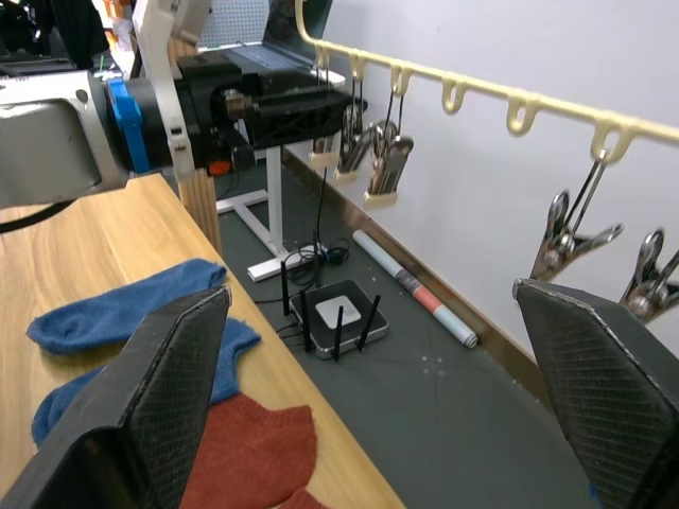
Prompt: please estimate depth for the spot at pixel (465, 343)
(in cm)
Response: 119.2

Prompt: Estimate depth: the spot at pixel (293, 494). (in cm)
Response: 26.9

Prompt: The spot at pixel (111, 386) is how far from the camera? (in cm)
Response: 6.2

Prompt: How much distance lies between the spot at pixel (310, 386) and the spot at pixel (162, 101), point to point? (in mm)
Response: 236

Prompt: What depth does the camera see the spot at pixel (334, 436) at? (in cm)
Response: 30.8

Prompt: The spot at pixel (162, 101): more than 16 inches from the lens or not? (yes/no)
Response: No

